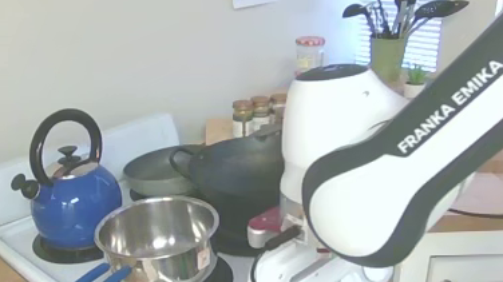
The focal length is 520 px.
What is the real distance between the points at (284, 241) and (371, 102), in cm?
16.1
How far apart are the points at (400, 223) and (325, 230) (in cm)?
5.7
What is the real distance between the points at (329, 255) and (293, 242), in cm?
6.1
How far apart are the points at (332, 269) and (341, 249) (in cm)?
19.0
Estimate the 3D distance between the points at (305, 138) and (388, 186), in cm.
13.6
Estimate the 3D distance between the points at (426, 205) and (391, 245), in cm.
4.0
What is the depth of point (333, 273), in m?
0.587
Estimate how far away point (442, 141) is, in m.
0.344
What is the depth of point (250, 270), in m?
0.535
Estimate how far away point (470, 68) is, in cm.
32.5
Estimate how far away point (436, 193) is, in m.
0.355
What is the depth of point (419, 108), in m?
0.349
